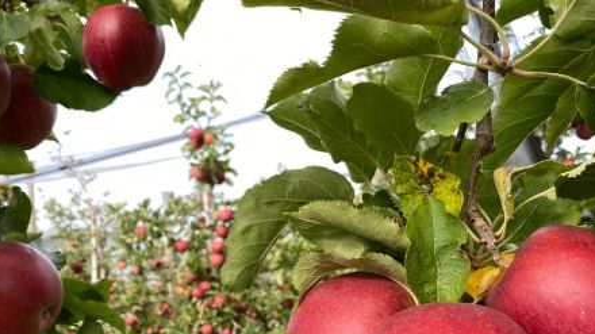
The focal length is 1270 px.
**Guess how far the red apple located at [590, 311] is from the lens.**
52.5 centimeters.

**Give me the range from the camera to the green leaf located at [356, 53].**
57.8 centimeters.

